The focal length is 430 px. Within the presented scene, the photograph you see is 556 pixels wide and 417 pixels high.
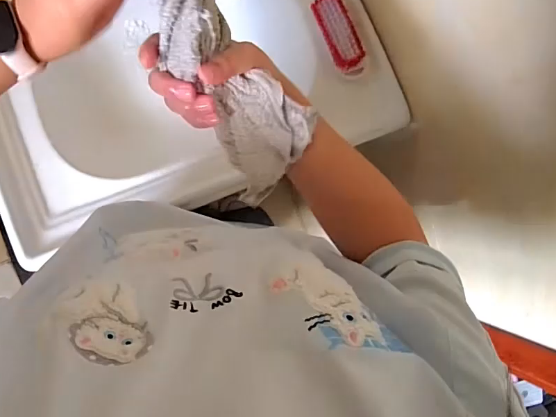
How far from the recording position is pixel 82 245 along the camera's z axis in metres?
0.333

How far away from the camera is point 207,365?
0.674 ft

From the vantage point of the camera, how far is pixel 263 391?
7.66 inches

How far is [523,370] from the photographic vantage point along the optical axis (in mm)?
535

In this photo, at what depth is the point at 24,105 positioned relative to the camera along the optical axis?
1.722ft

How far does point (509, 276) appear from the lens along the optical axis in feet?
1.777

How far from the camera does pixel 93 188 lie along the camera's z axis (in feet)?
1.799

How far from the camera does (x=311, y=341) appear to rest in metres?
0.223

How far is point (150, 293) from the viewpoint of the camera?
248mm
